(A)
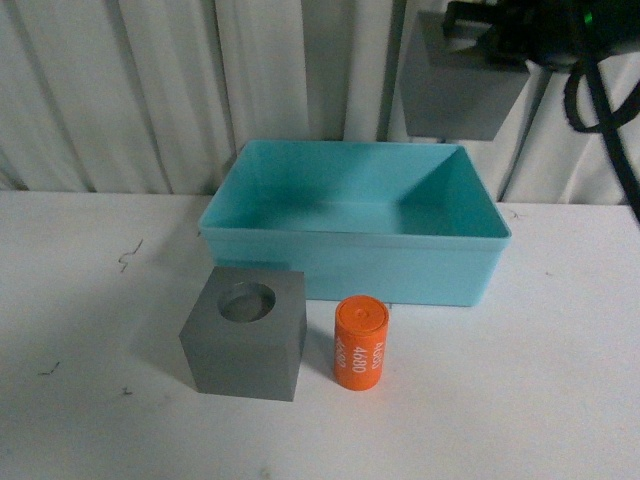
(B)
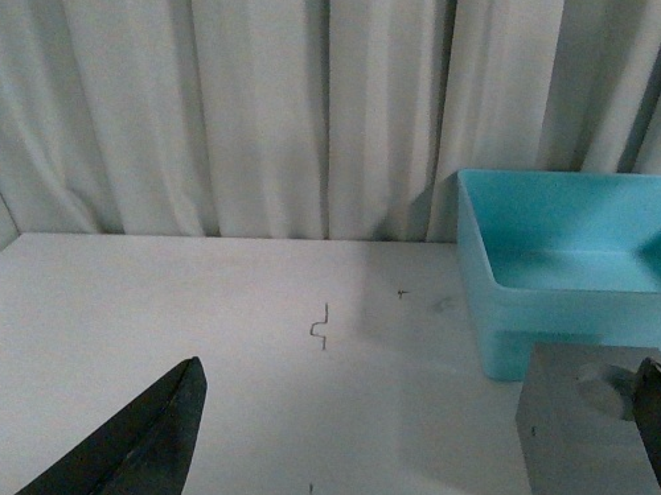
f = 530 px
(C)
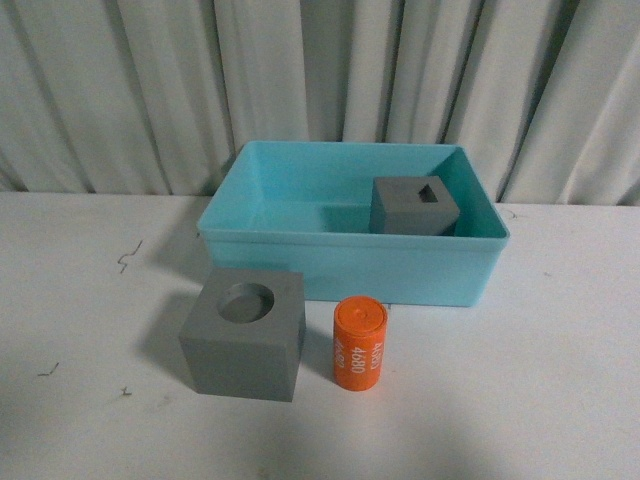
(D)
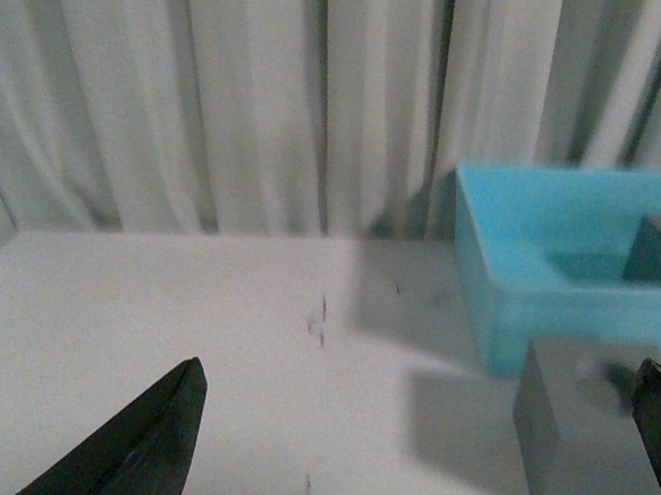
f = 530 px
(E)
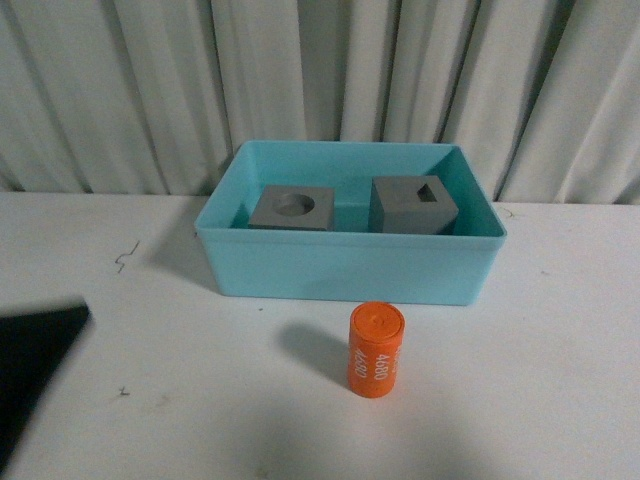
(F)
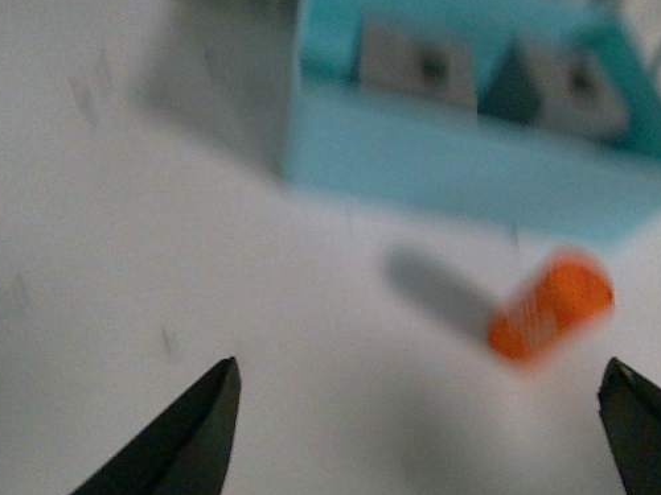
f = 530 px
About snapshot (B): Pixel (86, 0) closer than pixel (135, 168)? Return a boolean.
True

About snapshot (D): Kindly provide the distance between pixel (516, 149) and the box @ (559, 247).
Approximately 13.9 centimetres.

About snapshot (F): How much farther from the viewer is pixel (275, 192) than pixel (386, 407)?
It's 8.8 centimetres farther away.

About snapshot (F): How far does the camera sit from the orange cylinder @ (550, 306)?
It's 31.7 centimetres away.

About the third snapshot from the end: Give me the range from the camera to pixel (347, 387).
I'd say 45.1 centimetres.

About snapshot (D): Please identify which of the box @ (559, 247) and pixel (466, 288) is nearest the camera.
Pixel (466, 288), by the look of it.

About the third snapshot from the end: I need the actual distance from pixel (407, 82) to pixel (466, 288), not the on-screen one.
roughly 22.0 centimetres

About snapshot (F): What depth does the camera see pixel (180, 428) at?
Depth: 7.9 centimetres.

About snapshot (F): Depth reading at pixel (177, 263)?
Pixel (177, 263) sits about 36.7 centimetres away.

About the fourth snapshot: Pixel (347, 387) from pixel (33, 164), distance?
Roughly 45.4 centimetres in a straight line.

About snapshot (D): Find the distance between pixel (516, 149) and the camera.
57.4 centimetres from the camera.

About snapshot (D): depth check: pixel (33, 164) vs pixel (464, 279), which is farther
Looks like pixel (33, 164).

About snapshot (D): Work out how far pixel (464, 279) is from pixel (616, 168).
Roughly 23.5 centimetres in a straight line.

